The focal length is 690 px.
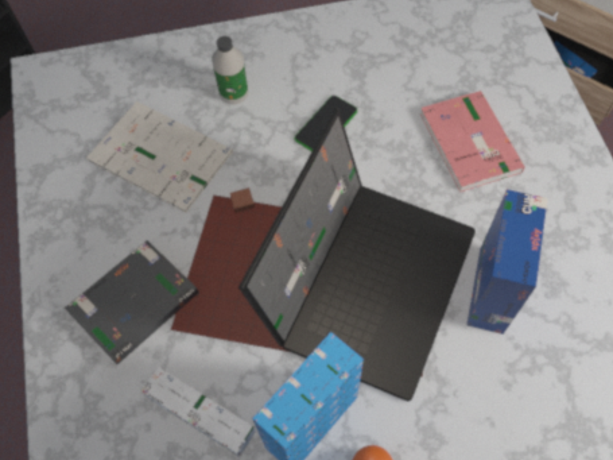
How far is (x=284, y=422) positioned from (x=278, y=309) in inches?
9.57

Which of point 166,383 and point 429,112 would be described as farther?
point 429,112

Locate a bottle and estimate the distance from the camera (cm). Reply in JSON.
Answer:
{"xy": [229, 72], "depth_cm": 134.0}

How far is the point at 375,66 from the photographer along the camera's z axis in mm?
1466

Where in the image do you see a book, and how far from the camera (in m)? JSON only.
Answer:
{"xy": [160, 155], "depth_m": 1.362}

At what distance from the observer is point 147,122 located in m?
1.40

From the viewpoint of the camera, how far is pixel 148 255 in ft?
4.09

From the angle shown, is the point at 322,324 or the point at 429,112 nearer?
the point at 322,324

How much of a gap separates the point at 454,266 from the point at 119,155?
2.234 feet

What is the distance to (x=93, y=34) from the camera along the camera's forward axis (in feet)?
8.98

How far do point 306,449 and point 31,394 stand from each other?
471 mm

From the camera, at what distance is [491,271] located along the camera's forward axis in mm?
1026

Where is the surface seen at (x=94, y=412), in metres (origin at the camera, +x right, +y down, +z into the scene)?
(-0.343, 0.297, 1.146)

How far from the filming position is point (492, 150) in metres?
1.33

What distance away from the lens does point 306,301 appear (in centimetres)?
120.9

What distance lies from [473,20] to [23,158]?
3.268 feet

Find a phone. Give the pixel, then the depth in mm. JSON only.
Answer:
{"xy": [321, 118], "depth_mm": 1397}

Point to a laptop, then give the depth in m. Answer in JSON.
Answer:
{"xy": [356, 269], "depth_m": 1.234}

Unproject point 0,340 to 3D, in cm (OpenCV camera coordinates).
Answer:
(-93.3, 33.8, 216.6)

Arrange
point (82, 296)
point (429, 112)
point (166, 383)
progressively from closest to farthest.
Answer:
point (166, 383) < point (82, 296) < point (429, 112)

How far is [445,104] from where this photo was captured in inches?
54.66
